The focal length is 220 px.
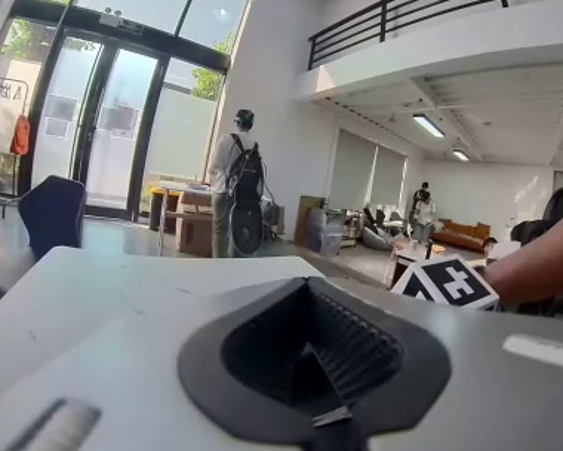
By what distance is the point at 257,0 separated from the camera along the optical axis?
8.610ft

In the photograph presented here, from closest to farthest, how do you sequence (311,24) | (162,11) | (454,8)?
(454,8) → (162,11) → (311,24)

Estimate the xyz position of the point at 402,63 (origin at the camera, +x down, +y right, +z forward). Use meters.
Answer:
(-1.706, 1.301, 1.776)

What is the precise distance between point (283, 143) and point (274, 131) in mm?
271

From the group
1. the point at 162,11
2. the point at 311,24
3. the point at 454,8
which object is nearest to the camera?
the point at 454,8

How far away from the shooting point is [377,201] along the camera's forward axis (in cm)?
569.5

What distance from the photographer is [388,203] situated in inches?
235.80

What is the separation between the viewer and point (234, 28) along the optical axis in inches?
111.27

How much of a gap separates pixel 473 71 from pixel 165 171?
4397 mm

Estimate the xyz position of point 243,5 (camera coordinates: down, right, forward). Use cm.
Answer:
(-375.1, -79.6, 272.0)

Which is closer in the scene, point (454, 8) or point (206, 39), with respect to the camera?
point (454, 8)

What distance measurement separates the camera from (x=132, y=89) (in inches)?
98.49

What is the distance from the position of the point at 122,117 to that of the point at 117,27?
4.340 ft

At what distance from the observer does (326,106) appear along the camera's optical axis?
154.11 inches

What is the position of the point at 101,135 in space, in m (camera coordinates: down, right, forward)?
(-1.074, -2.520, 2.517)

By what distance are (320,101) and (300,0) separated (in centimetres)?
213.1

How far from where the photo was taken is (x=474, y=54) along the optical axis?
1.16 meters

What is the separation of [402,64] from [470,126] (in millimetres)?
2762

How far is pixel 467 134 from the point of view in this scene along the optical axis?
3488 millimetres

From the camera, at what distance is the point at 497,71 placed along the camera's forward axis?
1.49 metres

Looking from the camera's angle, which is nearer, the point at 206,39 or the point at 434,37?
the point at 434,37

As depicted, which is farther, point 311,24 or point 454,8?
point 311,24

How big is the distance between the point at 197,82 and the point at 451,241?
22.647 feet
